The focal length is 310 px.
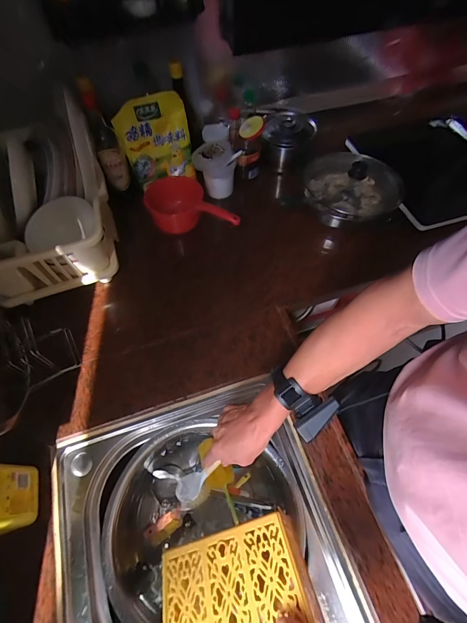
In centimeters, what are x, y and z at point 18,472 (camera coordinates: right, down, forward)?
(-32.7, 24.4, 46.6)

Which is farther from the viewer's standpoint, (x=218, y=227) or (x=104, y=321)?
(x=218, y=227)

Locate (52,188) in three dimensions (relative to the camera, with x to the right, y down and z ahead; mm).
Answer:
(-385, -263, 652)

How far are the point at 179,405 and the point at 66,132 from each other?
0.61 meters

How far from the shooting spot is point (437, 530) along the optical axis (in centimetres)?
28.4

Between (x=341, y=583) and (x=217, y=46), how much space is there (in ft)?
3.92

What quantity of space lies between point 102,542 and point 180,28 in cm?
97.8

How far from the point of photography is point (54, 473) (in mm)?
528

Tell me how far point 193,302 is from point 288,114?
2.115 ft

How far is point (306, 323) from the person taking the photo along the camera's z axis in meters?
1.00

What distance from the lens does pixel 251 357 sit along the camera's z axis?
2.004 ft

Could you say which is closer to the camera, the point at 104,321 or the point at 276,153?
the point at 104,321

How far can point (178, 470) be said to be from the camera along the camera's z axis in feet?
1.98

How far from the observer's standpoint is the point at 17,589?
44.5cm

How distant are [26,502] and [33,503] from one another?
22mm

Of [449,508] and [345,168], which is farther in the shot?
[345,168]

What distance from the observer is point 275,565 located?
0.38 meters

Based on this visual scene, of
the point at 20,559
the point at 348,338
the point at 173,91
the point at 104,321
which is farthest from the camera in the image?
the point at 173,91

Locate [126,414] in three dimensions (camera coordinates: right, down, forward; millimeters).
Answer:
(-198, 189, 565)

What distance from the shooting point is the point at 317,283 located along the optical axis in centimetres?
69.0

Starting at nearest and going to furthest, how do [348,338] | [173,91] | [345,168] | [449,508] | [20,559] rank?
[449,508], [348,338], [20,559], [173,91], [345,168]

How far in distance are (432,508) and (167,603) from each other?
1.114ft

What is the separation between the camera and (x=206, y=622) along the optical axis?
361mm
